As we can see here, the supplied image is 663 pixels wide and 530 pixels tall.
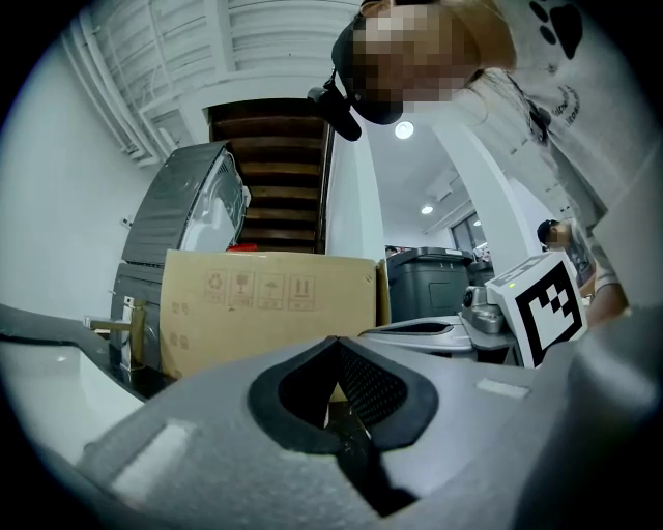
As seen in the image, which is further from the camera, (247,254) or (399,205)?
(399,205)

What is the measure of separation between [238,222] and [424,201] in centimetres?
678.7

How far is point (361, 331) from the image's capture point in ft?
1.00

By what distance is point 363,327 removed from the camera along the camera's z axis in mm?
306

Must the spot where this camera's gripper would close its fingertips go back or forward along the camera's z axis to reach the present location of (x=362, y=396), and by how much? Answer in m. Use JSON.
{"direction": "back", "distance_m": 0.038}

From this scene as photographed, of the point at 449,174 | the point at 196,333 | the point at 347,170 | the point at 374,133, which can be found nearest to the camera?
the point at 196,333

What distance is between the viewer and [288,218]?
1821 millimetres

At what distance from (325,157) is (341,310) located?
5.326 feet

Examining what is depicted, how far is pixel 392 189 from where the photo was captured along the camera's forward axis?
531.7cm

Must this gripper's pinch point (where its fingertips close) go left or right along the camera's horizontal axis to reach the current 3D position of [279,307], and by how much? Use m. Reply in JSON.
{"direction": "left", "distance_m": 0.112}

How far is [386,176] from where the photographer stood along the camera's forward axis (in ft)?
15.52

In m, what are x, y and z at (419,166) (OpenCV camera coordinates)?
(2.754, -3.077, 4.185)

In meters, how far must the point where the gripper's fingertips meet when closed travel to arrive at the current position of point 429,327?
0.10

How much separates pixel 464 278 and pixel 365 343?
0.97 metres

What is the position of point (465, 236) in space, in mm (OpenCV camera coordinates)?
(6038, -1155, 5830)

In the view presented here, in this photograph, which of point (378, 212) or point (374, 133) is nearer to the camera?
point (378, 212)

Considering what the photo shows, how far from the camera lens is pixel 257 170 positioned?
1.43 m

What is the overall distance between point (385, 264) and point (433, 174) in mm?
6006

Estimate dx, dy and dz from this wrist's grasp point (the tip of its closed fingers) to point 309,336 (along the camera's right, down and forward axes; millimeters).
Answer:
(-54, 94, 176)

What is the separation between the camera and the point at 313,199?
169.2 cm

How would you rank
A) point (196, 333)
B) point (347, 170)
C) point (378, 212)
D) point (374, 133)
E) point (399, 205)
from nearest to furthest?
1. point (196, 333)
2. point (378, 212)
3. point (347, 170)
4. point (374, 133)
5. point (399, 205)

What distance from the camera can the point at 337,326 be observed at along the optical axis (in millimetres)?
298

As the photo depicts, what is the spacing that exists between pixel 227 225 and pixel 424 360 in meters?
1.12

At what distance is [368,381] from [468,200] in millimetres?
7620

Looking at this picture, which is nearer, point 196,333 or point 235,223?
point 196,333

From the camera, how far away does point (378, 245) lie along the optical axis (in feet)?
1.94

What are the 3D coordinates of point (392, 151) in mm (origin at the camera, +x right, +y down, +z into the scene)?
(1717, -3217, 3842)
